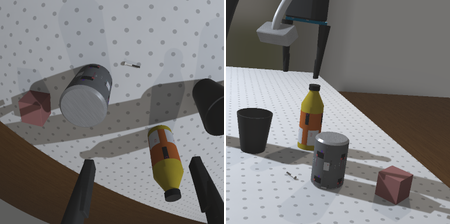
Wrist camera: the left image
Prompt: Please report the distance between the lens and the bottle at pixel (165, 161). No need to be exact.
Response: The bottle at pixel (165, 161) sits about 29cm away.

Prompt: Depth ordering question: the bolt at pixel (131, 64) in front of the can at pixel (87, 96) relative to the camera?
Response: No.

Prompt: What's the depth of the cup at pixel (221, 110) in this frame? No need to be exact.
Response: Maybe 29cm.

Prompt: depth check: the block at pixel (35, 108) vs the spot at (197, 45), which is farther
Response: I think the block at pixel (35, 108).

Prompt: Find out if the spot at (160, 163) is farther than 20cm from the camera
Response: Yes.

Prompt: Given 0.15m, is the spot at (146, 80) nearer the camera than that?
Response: No.

